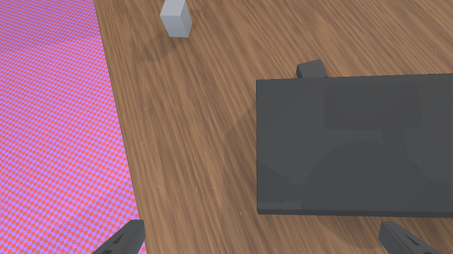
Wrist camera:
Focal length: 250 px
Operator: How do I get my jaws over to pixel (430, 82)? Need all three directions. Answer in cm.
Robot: right by 18.0 centimetres; up by 4.0 centimetres; forward by 16.4 centimetres
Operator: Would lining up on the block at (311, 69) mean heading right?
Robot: yes
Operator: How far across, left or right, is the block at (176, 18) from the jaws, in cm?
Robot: left by 8.8 centimetres
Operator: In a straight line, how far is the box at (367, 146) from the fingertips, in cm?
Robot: 16.7 centimetres
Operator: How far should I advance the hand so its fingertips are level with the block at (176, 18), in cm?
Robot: 26.9 centimetres
